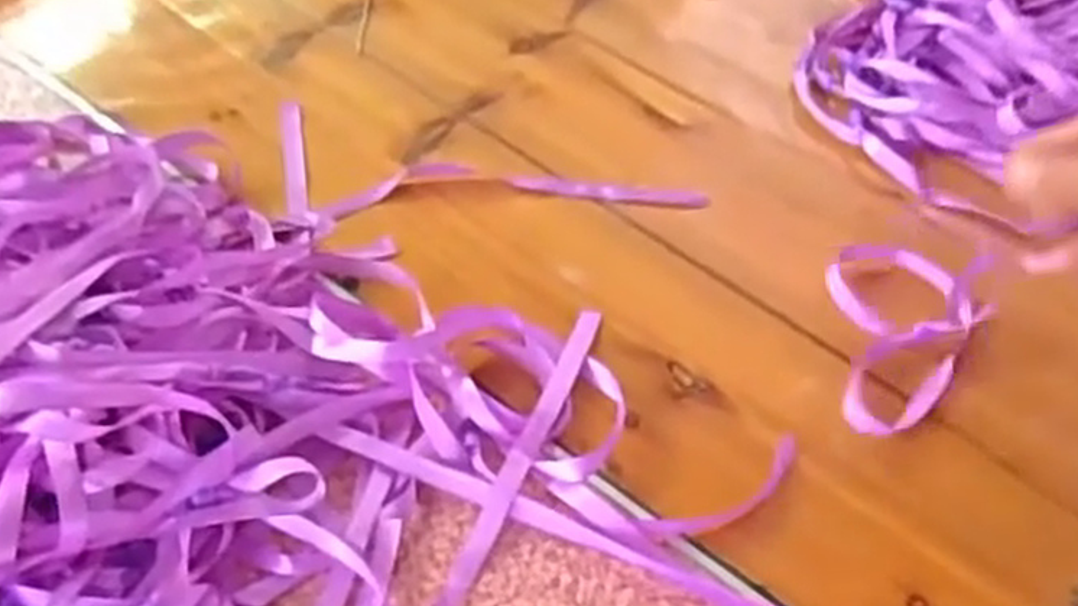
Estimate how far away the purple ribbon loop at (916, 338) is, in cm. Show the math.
Endpoints: (884, 246), (884, 439)
Actual size ≈ 9.2 cm
Size in pixels = 439 − 246 = 193 px
Focal length ≈ 1150 px
Distance from the camera = focal length × actual size / size in pixels = 1150 × 9.2 / 193 = 54.8 cm
